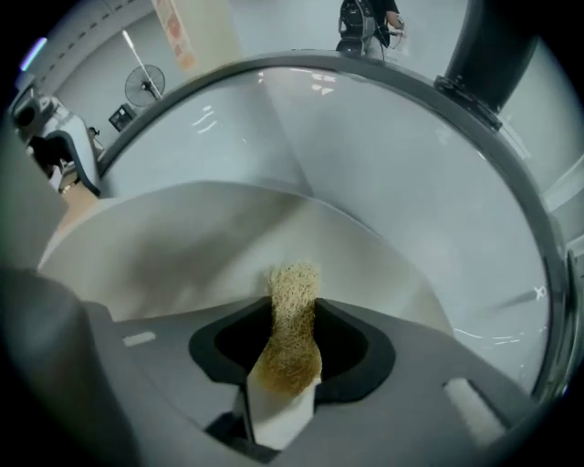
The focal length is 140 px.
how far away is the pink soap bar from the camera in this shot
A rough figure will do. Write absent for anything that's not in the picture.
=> absent
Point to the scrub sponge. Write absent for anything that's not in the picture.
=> [293, 319]
